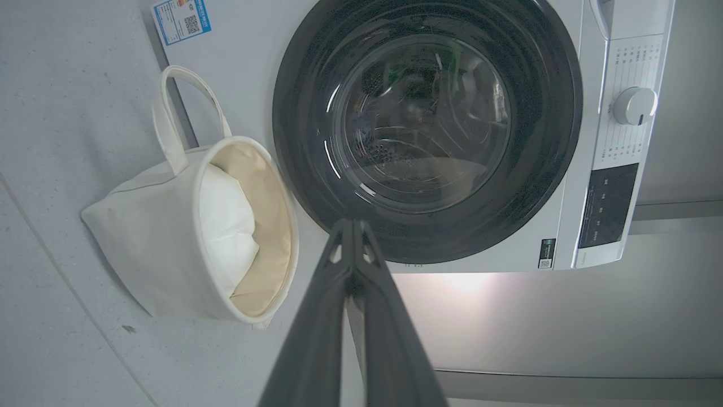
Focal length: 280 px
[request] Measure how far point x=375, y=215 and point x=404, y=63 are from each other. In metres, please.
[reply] ~0.264 metres
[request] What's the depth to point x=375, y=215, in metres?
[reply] ~0.525 metres
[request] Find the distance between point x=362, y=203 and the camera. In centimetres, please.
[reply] ~52.3 centimetres
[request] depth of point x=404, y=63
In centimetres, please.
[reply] ~43.7 centimetres
